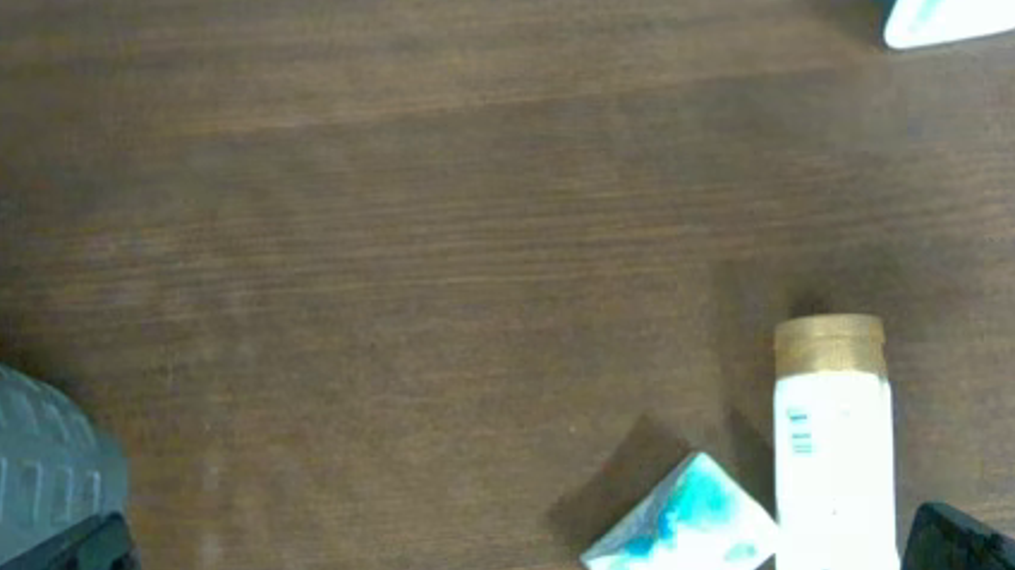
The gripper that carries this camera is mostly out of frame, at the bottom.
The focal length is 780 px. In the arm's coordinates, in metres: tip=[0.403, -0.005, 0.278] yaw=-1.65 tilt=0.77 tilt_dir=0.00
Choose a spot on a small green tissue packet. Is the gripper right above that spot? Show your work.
Small green tissue packet: pixel (693, 540)
Where the gripper would land: (569, 537)
Gap right in the picture ~ 0.054 m
Gap up in the picture ~ -0.001 m
Picture right, in the arm's axes = (cos(yaw), sin(yaw)) = (cos(-1.65), sin(-1.65)) = (-0.079, -0.997)
Picture up, in the arm's axes = (-sin(yaw), cos(yaw)) = (0.997, -0.079)
Move = gap right * picture right + gap up * picture up = 0.054 * (-0.079, -0.997) + (-0.001) * (0.997, -0.079) = (-0.005, -0.054) m
Target = tip + move = (0.403, -0.005) + (-0.005, -0.054) = (0.398, -0.059) m
Distance to move = sqrt((-0.005)**2 + (-0.054)**2) = 0.054 m
Lined up (within 0.02 m)? 0.054 >= 0.02, so no
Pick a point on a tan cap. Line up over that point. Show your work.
Tan cap: pixel (824, 343)
Where the gripper would land: (569, 537)
Gap right in the picture ~ 0.118 m
Gap up in the picture ~ 0.085 m
Picture right, in the arm's axes = (cos(yaw), sin(yaw)) = (cos(-1.65), sin(-1.65)) = (-0.079, -0.997)
Picture up, in the arm's axes = (-sin(yaw), cos(yaw)) = (0.997, -0.079)
Move = gap right * picture right + gap up * picture up = 0.118 * (-0.079, -0.997) + 0.085 * (0.997, -0.079) = (0.075, -0.124) m
Target = tip + move = (0.403, -0.005) + (0.075, -0.124) = (0.478, -0.129) m
Distance to move = sqrt(0.075**2 + (-0.124)**2) = 0.145 m
Lined up before the move (within 0.02 m)? 0.145 >= 0.02, so no
